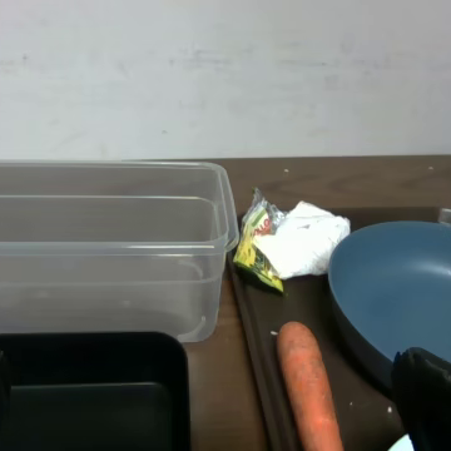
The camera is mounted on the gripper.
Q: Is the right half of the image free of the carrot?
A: no
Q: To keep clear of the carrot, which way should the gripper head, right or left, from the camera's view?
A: left
